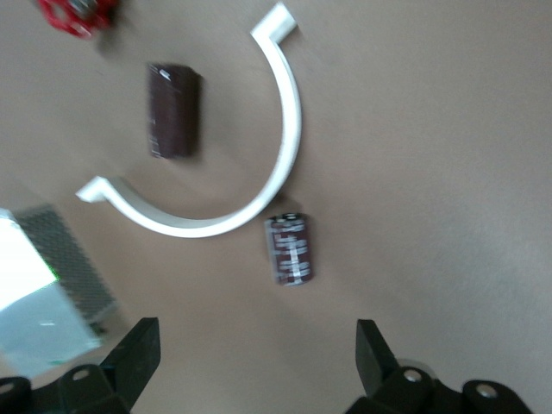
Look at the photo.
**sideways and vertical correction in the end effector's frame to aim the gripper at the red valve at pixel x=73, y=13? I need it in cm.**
Move the gripper 11.8 cm left and 18.1 cm up.

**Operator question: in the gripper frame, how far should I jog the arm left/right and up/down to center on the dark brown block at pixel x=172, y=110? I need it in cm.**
You'd move 6.0 cm left and 12.3 cm up.

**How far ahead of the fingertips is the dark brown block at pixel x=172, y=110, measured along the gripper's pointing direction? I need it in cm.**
6.9 cm.

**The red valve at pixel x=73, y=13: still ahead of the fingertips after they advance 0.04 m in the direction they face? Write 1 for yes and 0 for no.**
1

